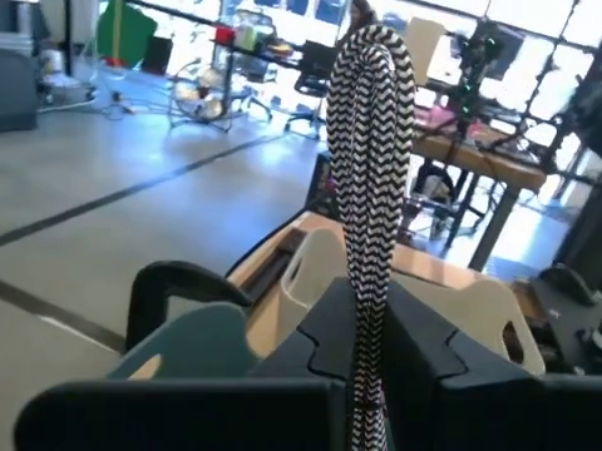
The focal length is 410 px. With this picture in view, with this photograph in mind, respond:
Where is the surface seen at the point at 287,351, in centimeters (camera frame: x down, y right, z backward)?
(2.1, -0.2, -6.8)

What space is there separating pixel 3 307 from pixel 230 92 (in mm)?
3003

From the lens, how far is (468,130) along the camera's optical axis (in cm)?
173.6

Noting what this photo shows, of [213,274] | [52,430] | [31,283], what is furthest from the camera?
[31,283]

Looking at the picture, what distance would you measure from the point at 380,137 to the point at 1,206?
95.46 inches

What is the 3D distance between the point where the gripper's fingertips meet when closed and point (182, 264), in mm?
253

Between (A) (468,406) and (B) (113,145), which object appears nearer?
(A) (468,406)

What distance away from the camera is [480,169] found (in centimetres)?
153.2

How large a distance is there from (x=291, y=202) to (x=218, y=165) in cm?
71.6

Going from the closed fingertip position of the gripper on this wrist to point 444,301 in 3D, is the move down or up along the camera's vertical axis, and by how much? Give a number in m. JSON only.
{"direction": "down", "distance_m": 0.048}

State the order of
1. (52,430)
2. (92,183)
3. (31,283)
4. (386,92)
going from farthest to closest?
(92,183) > (31,283) > (386,92) > (52,430)

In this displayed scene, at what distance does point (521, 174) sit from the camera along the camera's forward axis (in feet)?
4.89

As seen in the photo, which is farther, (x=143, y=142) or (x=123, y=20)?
(x=123, y=20)

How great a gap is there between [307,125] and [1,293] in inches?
126.63

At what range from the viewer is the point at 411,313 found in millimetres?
80

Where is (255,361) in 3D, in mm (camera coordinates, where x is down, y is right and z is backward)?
(88, -29, -264)

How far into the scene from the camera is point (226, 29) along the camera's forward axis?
142.50 inches

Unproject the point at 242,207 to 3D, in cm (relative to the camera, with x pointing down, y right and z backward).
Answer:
(-11.4, -36.2, -259.3)

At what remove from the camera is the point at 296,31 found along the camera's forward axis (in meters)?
3.95

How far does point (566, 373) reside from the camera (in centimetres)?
37.7

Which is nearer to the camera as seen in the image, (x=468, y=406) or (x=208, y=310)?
(x=468, y=406)

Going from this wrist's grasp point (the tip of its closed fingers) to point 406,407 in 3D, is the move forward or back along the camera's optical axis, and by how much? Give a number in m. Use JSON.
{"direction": "back", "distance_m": 0.037}

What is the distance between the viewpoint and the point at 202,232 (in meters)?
2.21

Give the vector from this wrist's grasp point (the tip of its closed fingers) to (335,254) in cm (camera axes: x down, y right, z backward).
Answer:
(0.8, 1.5, -27.4)

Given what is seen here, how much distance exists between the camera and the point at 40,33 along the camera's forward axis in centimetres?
357.6

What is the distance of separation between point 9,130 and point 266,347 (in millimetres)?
3272

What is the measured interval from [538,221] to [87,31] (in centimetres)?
439.7
